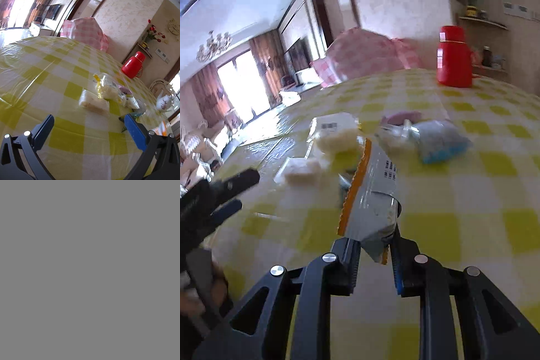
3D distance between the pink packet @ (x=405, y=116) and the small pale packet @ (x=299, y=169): 196 mm
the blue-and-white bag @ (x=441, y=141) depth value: 196 mm
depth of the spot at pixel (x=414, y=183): 193 mm
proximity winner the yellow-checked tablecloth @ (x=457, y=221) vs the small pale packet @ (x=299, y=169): the yellow-checked tablecloth
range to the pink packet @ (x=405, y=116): 280 mm
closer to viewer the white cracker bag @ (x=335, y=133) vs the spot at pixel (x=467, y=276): the spot at pixel (x=467, y=276)
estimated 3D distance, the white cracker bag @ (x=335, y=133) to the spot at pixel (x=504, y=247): 252 mm
